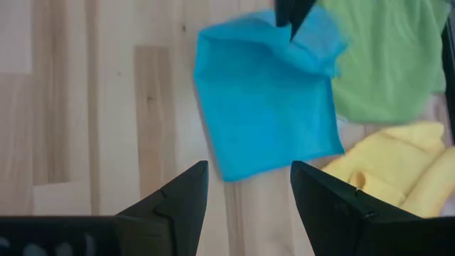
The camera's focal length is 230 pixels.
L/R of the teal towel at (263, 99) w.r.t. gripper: right
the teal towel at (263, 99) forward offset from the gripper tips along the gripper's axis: 19 centimeters
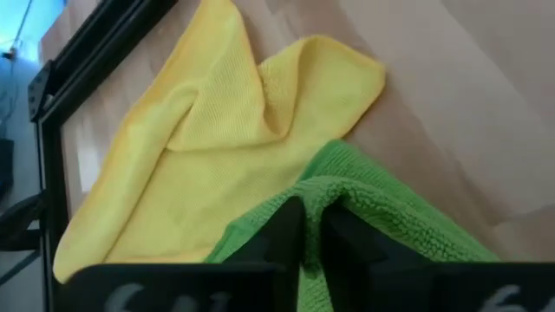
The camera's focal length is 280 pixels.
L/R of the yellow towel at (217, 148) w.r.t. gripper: left
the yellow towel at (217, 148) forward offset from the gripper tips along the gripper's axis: 10 centimeters
